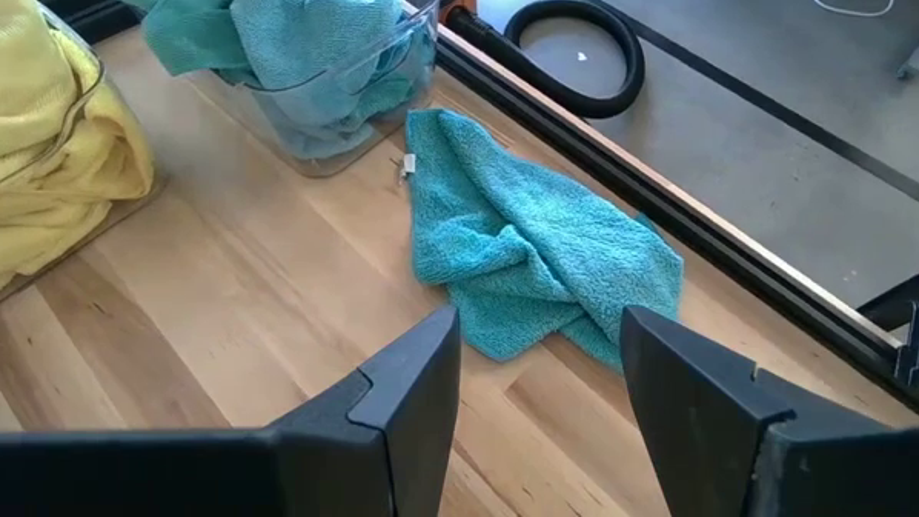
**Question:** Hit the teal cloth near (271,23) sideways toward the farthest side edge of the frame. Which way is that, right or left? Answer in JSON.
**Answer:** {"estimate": "right"}

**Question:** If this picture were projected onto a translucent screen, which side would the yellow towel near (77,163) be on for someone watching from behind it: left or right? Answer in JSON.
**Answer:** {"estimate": "right"}

